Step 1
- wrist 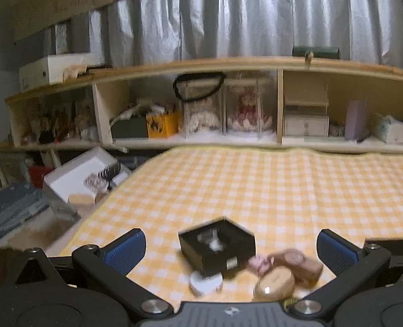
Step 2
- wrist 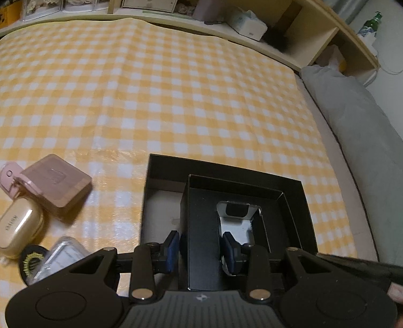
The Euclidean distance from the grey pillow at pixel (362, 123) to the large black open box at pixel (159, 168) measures 58.9 centimeters.
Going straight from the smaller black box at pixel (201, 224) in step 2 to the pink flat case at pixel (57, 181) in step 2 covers 16.2 centimeters.
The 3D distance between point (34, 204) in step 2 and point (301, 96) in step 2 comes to 66.3 centimeters.
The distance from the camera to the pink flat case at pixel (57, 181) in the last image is 17.5 centimeters.
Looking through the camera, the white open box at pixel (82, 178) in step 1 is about 88.7 centimeters away.
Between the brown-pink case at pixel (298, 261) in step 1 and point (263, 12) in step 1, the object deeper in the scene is point (263, 12) in step 1.
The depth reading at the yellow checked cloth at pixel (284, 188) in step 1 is 63.0 centimeters.
